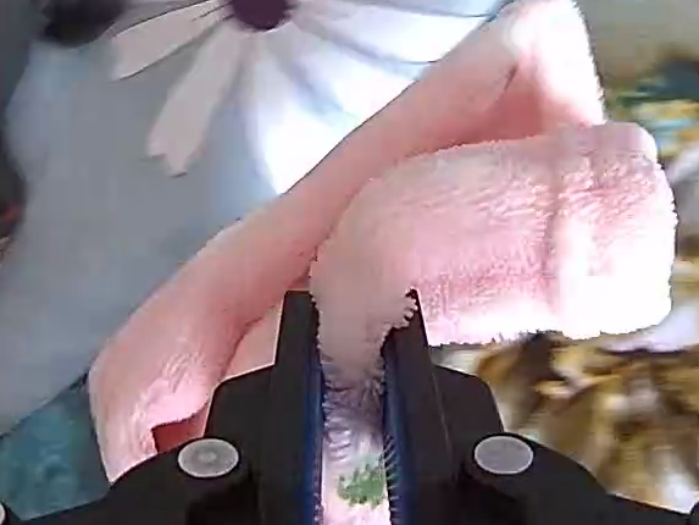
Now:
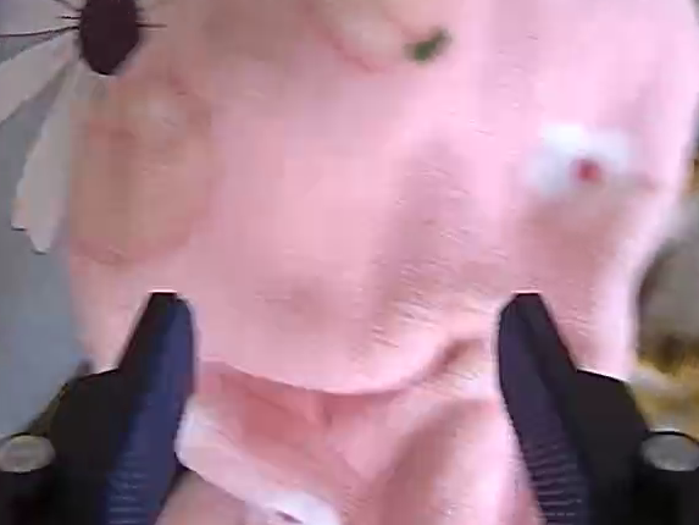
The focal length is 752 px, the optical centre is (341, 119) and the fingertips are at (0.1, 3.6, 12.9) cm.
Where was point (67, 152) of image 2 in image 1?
[211, 93]
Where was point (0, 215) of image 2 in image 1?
[129, 153]
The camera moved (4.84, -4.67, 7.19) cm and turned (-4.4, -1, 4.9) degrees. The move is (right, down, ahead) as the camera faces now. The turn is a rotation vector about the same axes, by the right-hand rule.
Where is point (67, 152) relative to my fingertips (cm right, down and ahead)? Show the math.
In image 1: (211, 93)
Lens distortion: too large to triangulate
Depth ~ 27.0 cm
Right of the camera ~ -10.3 cm
Down from the camera ~ 1.2 cm
Offset = (right, down, depth) - fingertips = (-10.3, 1.2, 27.0) - (0.1, 3.6, 12.9) = (-10.4, -2.4, 14.1) cm
Between the fingers? no
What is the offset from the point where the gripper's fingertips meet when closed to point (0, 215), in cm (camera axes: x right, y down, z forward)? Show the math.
In image 1: (129, 153)
Lens distortion: too large to triangulate
Depth ~ 29.5 cm
Right of the camera ~ -14.5 cm
Down from the camera ~ 4.1 cm
Offset = (right, down, depth) - fingertips = (-14.5, 4.1, 29.5) - (0.1, 3.6, 12.9) = (-14.6, 0.5, 16.6) cm
Between the fingers? no
